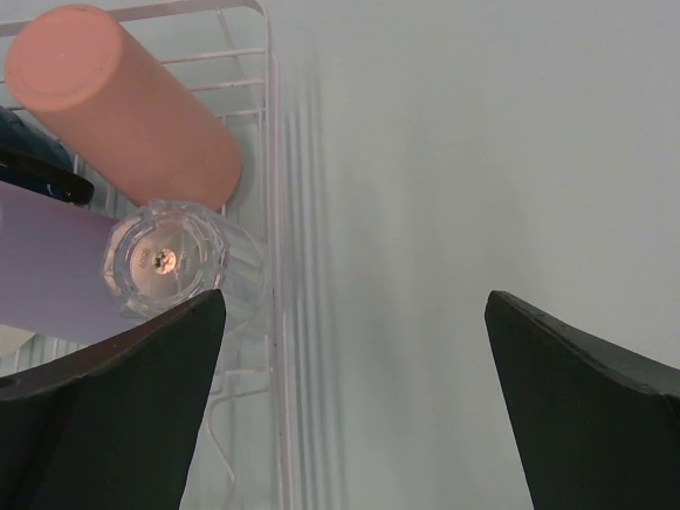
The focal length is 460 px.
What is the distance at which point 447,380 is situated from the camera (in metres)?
0.304

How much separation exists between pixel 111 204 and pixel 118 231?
0.146 m

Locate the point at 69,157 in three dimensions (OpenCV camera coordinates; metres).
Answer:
(-0.213, -0.077, 0.365)

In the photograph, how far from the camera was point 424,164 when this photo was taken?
0.340 meters

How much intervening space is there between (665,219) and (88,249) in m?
0.369

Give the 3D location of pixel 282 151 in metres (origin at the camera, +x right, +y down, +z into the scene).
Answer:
(-0.044, -0.080, 0.355)

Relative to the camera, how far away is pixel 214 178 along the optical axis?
0.307 m

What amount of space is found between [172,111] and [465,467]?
0.279 metres

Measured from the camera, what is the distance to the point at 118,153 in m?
0.246

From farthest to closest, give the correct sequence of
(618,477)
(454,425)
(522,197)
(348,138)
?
(348,138) > (522,197) > (454,425) > (618,477)

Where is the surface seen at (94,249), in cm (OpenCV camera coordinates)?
(-13.1, -0.3, 24.8)

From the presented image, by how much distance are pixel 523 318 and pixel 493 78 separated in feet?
0.949

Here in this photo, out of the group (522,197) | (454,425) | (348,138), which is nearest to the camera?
(454,425)

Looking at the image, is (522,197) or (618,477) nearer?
(618,477)

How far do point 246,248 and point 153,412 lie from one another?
0.502 feet

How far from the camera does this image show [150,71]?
0.231 metres

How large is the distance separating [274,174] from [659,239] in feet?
0.918

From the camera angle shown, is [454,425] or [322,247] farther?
[322,247]

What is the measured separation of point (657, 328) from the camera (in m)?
0.296

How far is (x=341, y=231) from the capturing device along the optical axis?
33.5cm

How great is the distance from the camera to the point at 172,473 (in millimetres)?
112

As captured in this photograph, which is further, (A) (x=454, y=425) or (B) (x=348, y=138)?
(B) (x=348, y=138)

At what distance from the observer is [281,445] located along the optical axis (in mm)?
306
